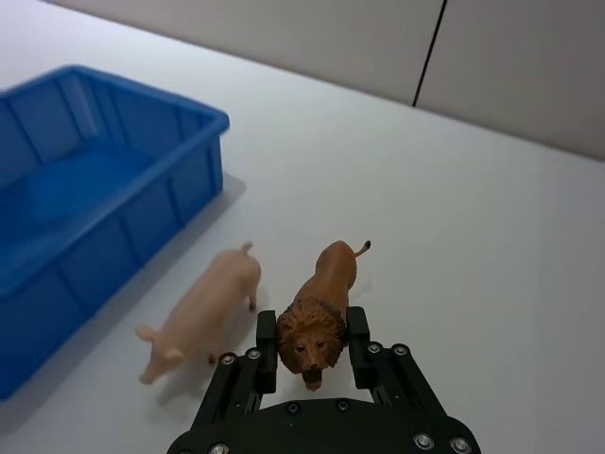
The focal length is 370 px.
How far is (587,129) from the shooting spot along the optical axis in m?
0.41

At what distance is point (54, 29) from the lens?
1.903 feet

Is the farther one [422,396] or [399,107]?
[399,107]

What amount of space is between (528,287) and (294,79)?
38.4 centimetres

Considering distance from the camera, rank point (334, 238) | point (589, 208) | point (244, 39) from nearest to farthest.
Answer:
point (334, 238)
point (589, 208)
point (244, 39)

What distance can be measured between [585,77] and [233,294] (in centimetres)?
42.0

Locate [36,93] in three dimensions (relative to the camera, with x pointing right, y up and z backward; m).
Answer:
(-0.227, 0.115, -0.317)

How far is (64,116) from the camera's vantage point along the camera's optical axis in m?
0.35

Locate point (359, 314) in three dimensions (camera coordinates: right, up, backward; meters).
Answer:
(0.026, -0.039, -0.166)

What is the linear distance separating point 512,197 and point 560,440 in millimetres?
224

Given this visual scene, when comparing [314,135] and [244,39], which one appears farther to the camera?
[244,39]

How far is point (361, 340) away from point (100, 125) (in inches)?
13.65

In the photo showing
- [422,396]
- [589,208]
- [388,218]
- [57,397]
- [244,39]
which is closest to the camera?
[422,396]

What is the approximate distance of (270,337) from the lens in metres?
0.16

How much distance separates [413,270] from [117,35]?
57.6cm

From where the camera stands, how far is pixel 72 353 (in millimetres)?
230

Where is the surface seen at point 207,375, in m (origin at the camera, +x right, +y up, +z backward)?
(-0.057, -0.090, -0.226)

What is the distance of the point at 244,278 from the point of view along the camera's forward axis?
0.22 meters

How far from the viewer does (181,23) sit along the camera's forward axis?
0.57m

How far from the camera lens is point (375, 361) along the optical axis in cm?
14.3

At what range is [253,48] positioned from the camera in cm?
54.3

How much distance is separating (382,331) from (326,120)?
0.911 feet

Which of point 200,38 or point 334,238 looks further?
point 200,38
